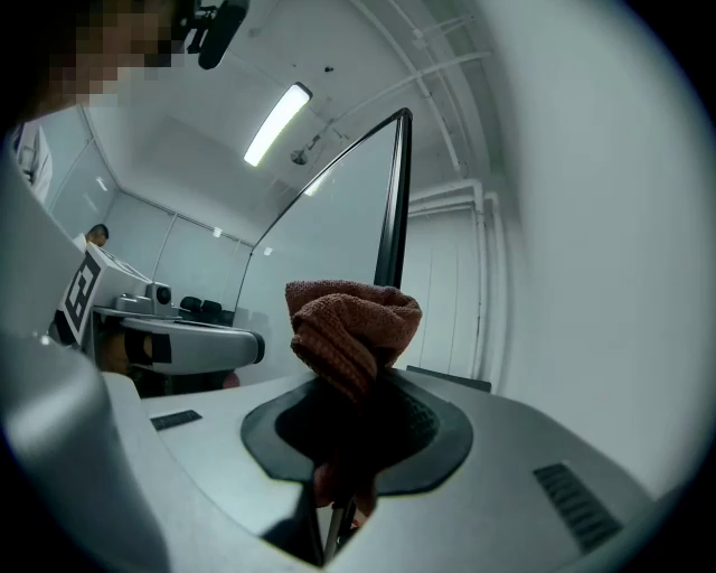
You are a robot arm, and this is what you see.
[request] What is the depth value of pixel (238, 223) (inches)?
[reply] 107.4 in
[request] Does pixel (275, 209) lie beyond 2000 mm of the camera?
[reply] Yes
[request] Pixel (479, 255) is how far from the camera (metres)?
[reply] 1.529 m
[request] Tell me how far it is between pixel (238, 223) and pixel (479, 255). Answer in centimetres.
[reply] 384.5 cm
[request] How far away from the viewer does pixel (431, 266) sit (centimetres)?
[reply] 187.7 cm
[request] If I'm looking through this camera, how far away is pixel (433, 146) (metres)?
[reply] 1.743 m
